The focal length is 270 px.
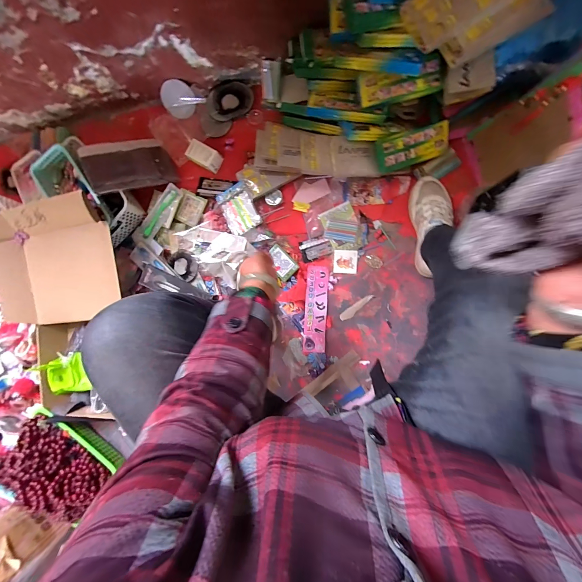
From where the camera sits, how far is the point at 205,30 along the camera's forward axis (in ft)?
2.004

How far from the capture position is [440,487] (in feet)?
0.650

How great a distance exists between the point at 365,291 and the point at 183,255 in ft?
1.721

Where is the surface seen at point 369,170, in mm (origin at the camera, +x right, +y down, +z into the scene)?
(186, -287, 633)

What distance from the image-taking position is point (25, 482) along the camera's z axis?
73.5 centimetres

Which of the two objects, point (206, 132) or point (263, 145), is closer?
point (263, 145)

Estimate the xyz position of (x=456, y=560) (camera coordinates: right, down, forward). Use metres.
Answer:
(0.092, 0.150, 0.148)

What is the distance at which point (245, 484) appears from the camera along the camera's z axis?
195mm

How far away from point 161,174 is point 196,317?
0.593 metres

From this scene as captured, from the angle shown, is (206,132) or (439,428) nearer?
(439,428)

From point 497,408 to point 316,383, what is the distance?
0.482 metres

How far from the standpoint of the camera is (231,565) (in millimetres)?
145

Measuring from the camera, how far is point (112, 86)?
28.58 inches

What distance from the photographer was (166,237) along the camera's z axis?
31.23 inches

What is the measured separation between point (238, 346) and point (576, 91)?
704 mm

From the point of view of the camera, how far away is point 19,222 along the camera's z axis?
0.749 m

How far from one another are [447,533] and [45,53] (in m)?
1.079

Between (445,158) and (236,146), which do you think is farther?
(236,146)

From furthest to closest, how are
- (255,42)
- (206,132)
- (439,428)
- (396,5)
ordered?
(206,132) > (255,42) > (396,5) > (439,428)

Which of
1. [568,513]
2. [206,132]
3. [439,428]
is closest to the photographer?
[568,513]

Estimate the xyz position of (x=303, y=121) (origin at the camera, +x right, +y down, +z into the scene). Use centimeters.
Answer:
(3.3, -44.0, 69.1)

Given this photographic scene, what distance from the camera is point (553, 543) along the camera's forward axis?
0.161 m

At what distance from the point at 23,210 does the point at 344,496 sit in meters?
0.999
